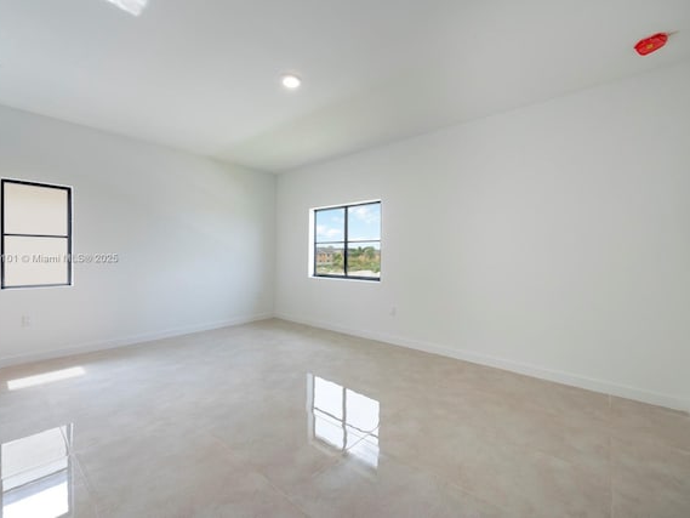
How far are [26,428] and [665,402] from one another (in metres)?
4.81

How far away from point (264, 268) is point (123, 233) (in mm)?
2292

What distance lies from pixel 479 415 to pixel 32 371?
4304mm

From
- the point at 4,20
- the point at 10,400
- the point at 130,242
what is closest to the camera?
the point at 4,20

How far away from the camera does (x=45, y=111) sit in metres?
3.49

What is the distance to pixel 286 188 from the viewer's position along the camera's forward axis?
5.88 metres

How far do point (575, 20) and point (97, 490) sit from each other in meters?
3.94

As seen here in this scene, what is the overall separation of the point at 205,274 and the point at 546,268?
469 cm

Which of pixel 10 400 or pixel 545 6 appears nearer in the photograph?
pixel 545 6

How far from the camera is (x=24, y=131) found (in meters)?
3.50

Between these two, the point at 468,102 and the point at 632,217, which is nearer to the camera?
the point at 632,217

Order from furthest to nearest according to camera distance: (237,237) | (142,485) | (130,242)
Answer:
(237,237)
(130,242)
(142,485)

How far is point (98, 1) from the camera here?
198cm

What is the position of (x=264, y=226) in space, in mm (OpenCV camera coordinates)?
(-1492, -610, 5890)

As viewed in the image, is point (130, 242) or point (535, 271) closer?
point (535, 271)

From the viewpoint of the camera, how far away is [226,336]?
465 centimetres

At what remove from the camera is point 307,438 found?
6.92 ft

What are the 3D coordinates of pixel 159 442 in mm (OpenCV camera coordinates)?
(-1209, 1194, 2070)

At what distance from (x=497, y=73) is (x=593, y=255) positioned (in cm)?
183

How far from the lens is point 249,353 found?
3.88 m

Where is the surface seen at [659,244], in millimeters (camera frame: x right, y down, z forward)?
(2578, -119, 2535)

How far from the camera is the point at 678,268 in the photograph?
2469 millimetres

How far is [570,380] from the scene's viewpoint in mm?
2924
